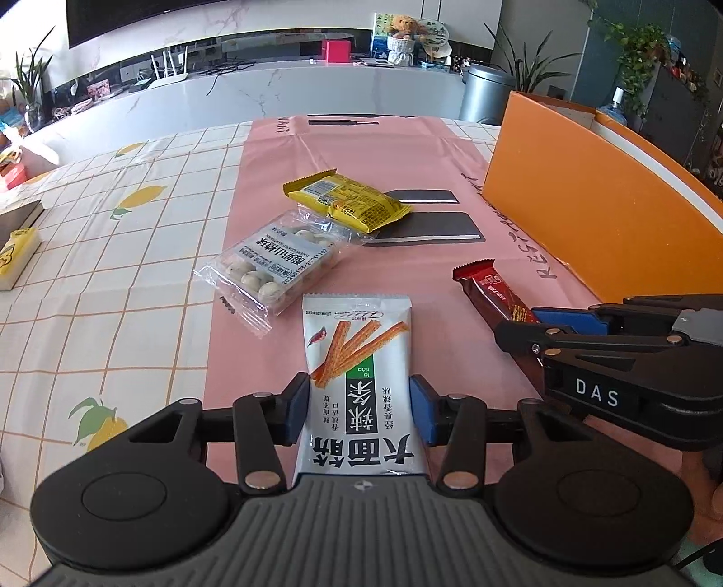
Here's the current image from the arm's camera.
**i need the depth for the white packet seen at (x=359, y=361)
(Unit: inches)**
6.1 inches

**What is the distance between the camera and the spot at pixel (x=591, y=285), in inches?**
9.3 inches

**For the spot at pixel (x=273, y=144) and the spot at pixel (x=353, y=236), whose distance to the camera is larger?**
The spot at pixel (x=273, y=144)

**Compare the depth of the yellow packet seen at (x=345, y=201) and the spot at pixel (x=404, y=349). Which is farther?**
The yellow packet seen at (x=345, y=201)

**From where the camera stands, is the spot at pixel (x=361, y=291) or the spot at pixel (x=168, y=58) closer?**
The spot at pixel (x=361, y=291)

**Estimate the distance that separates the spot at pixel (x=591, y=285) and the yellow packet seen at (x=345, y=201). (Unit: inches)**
8.5 inches

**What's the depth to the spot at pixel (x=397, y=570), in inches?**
1.6 inches

